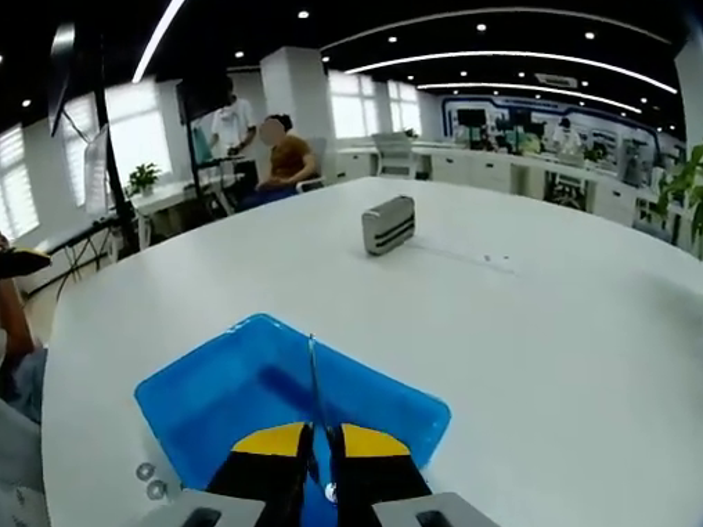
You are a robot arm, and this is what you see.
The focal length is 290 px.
Measured from the camera, the point at (361,165) is 304 centimetres away.
Measured from the camera, the closer of the point at (161,455) and the point at (244,85) is the point at (161,455).
The point at (353,121) lies at roughly 509 centimetres from the camera.
The image puts the point at (118,356) at a depth of 24 centimetres.
The z-distance from the camera to the point at (89,378) is 20 centimetres.
The distance separating the point at (89,378) and the point at (188,100) is roughly 195 centimetres.
From the lens, the point at (188,100) is about 150 centimetres away.
